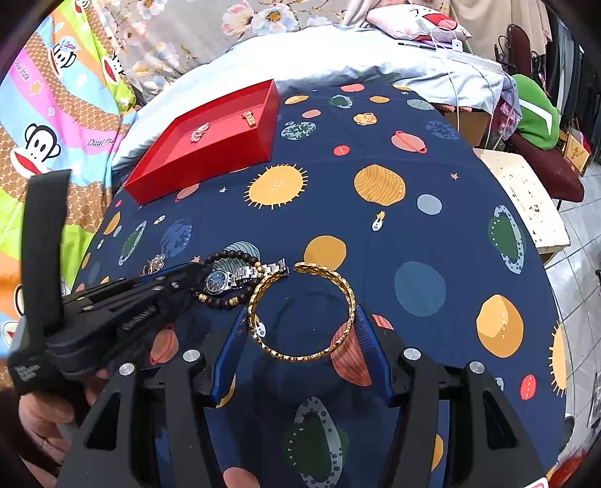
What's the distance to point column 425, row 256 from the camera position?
Seen from the camera, point column 425, row 256 lies at a depth of 16.2 cm.

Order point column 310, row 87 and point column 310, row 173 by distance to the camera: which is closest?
In the depth comparison of point column 310, row 87 and point column 310, row 173, the closer one is point column 310, row 173.

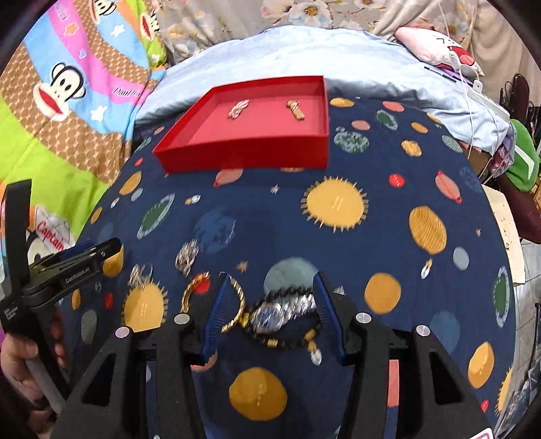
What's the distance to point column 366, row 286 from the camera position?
Seen from the camera, point column 366, row 286 lies at a depth of 16.2 cm.

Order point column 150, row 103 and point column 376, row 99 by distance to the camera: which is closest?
In the depth comparison of point column 150, row 103 and point column 376, row 99, the closer one is point column 376, row 99.

